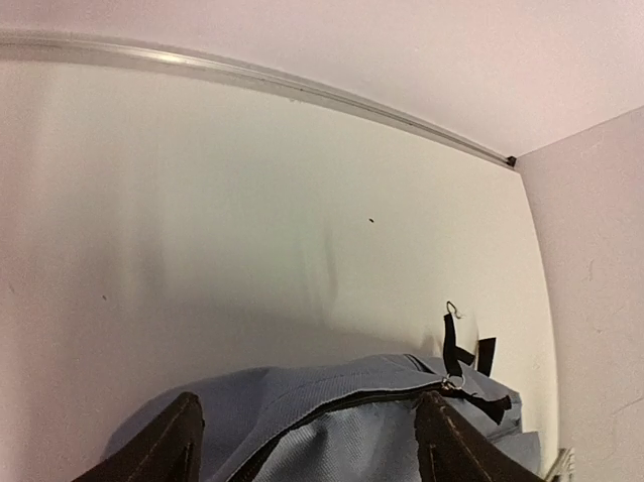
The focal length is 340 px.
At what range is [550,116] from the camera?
0.528 metres

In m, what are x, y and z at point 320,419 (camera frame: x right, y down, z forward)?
(-0.001, 0.126, 0.221)

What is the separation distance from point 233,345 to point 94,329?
99 mm

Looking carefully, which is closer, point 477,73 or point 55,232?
point 55,232

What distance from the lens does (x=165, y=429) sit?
0.076 m

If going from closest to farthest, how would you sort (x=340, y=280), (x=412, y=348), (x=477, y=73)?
(x=340, y=280)
(x=412, y=348)
(x=477, y=73)

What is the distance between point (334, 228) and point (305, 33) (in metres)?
0.193

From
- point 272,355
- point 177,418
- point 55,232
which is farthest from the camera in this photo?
point 272,355

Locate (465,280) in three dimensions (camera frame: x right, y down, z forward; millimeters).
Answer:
(196, 55, 439)

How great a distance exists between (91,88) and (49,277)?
149mm

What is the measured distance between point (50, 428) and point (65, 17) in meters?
0.310

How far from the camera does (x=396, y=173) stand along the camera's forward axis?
1.309 ft

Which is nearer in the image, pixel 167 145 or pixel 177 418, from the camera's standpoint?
pixel 177 418

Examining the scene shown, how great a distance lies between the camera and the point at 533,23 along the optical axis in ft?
0.946

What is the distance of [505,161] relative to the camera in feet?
2.315

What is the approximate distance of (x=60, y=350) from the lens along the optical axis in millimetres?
162

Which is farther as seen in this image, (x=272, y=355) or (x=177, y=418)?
(x=272, y=355)

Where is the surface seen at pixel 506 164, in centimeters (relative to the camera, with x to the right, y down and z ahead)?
(42.5, -17.3, 70.2)

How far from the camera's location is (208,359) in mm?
220

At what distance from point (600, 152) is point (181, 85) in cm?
80.9

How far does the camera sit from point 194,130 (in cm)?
25.6

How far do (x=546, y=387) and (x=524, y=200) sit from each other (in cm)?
41.7

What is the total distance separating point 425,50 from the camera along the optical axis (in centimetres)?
33.7
